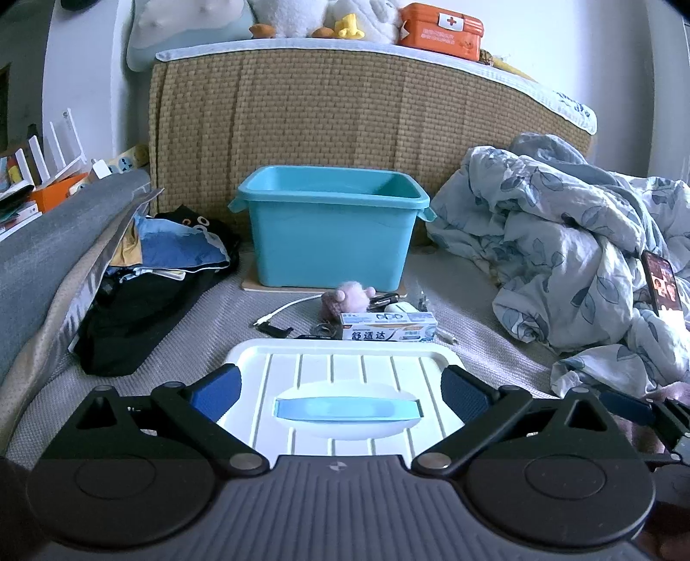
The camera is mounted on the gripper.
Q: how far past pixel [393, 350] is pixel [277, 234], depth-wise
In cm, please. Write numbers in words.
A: Eight centimetres.
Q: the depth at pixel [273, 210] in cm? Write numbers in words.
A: Forty-one centimetres.
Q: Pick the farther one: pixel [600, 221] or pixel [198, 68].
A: Pixel [198, 68].
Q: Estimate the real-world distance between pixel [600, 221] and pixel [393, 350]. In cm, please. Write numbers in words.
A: Thirty-five centimetres.
